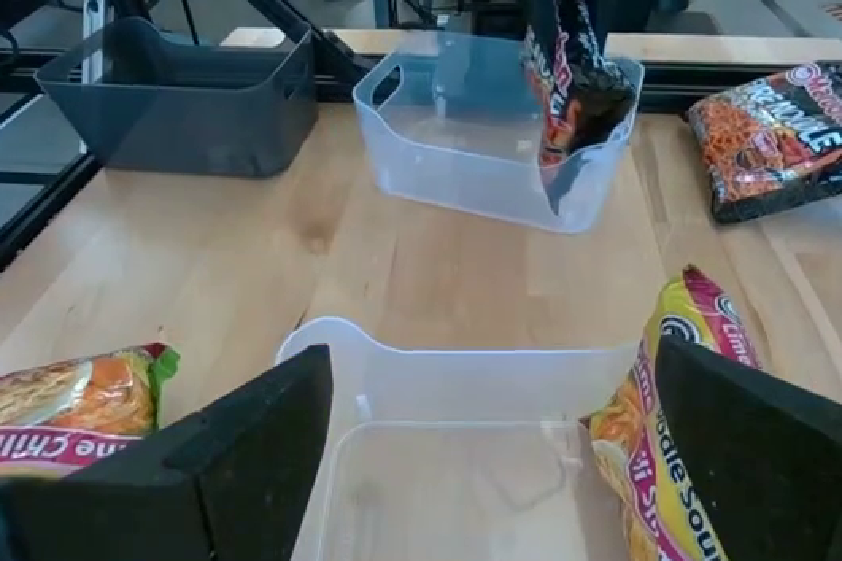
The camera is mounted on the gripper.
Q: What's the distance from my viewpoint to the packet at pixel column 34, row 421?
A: In this image, the depth of the packet at pixel column 34, row 421 is roughly 210 mm.
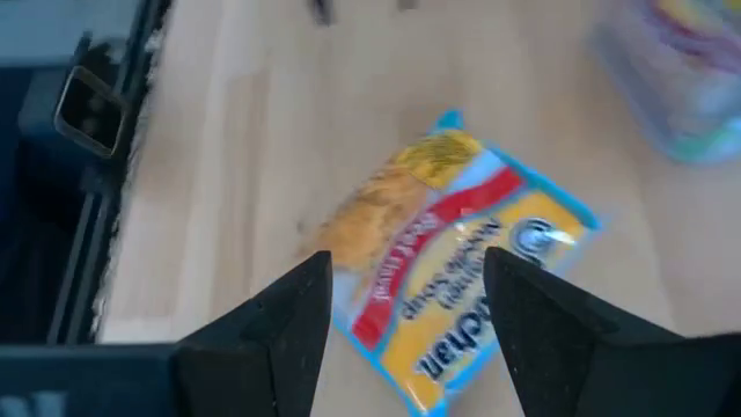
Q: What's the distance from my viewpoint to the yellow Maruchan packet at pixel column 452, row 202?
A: In this image, the depth of the yellow Maruchan packet is roughly 197 mm.
